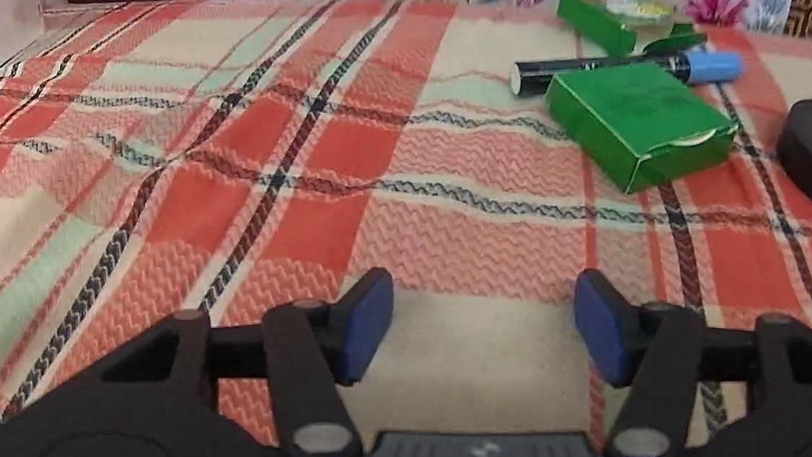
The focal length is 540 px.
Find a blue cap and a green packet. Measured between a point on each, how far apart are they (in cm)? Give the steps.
Blue cap: pixel (708, 68), depth: about 25.8 cm
Green packet: pixel (635, 120), depth: about 19.9 cm
Gap in the image plane: about 6.6 cm
Depth gap = 25.8 - 19.9 = 5.9 cm
Distance = sqrt(gap in the image plane^2 + depth gap^2) = sqrt(6.6^2 + 5.9^2) = 8.9 cm
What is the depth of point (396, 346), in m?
0.14
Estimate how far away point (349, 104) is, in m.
0.23
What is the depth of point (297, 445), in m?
0.06
